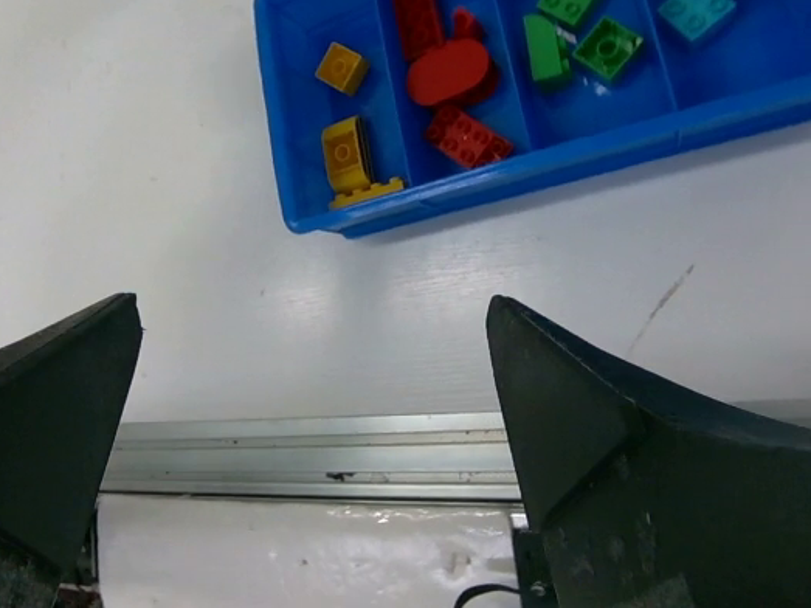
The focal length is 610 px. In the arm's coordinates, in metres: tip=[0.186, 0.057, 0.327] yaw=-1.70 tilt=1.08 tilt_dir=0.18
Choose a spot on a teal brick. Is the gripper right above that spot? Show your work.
Teal brick: at (698, 11)
Spot straight below the gripper: (554, 311)
Offset right in the image ≈ 0.099 m
Offset up in the image ≈ 0.184 m
Image right, in the arm's axes = (cos(yaw), sin(yaw)) = (cos(-1.70), sin(-1.70)) = (-0.129, -0.992)
Image up, in the arm's axes = (-sin(yaw), cos(yaw)) = (0.992, -0.129)
Move = offset right · image right + offset up · image up = 0.099 · (-0.129, -0.992) + 0.184 · (0.992, -0.129) = (0.170, -0.122) m
Goal = tip + move = (0.186, 0.057) + (0.170, -0.122) = (0.356, -0.065) m
Length of the move = √(0.170² + (-0.122)²) = 0.209 m
Lined up (within 0.02 m)? 0.209 ≥ 0.02, so no
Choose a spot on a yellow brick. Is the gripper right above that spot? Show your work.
Yellow brick: at (343, 69)
Spot straight below the gripper: (554, 311)
Offset right in the image ≈ -0.150 m
Offset up in the image ≈ 0.194 m
Image right, in the arm's axes = (cos(yaw), sin(yaw)) = (cos(-1.70), sin(-1.70)) = (-0.129, -0.992)
Image up, in the arm's axes = (-sin(yaw), cos(yaw)) = (0.992, -0.129)
Move = offset right · image right + offset up · image up = -0.150 · (-0.129, -0.992) + 0.194 · (0.992, -0.129) = (0.212, 0.124) m
Goal = tip + move = (0.186, 0.057) + (0.212, 0.124) = (0.398, 0.181) m
Length of the move = √(0.212² + 0.124²) = 0.246 m
Lined up (within 0.02 m)? 0.246 ≥ 0.02, so no
